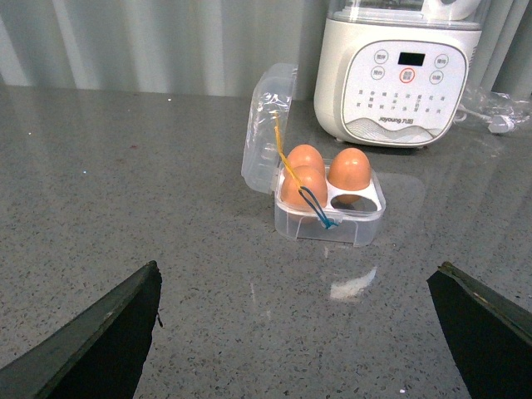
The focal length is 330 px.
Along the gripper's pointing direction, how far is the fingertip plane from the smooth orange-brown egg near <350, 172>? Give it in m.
0.218m
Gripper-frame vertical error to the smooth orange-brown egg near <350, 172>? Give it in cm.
down by 6.5cm
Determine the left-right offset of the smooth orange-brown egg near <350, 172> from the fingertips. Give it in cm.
right by 7.4cm
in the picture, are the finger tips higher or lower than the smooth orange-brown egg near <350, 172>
lower
